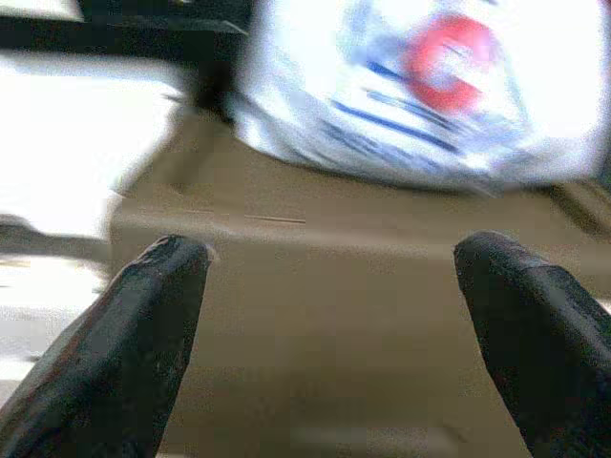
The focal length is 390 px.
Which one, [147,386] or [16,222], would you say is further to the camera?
[16,222]

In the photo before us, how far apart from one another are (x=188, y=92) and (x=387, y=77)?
0.171 meters

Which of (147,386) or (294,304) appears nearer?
(147,386)

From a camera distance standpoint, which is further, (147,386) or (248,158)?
(248,158)

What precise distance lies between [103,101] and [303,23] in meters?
0.176

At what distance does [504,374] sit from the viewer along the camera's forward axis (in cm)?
8.0

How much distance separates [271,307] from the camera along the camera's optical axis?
0.246m

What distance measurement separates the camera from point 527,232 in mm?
281

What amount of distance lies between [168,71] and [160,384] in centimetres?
30.6

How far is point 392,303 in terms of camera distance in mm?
247

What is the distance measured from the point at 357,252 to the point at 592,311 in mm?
174

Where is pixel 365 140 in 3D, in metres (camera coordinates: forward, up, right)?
(0.289, 0.063, 0.045)

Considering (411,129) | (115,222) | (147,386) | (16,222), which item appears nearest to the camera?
(147,386)

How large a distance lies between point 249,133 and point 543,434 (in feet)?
0.914

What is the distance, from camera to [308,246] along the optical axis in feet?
0.771

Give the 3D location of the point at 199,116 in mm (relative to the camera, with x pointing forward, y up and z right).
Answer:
(349, 97, -94)

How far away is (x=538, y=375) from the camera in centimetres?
6.9

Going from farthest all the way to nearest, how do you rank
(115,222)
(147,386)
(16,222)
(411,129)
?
(16,222) > (411,129) > (115,222) > (147,386)

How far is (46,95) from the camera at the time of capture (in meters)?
0.319

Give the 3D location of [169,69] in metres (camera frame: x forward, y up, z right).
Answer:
(0.321, 0.129, -0.111)

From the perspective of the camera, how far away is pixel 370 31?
0.259 meters

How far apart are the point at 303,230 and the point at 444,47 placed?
0.509 feet

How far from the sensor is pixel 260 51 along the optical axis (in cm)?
29.1
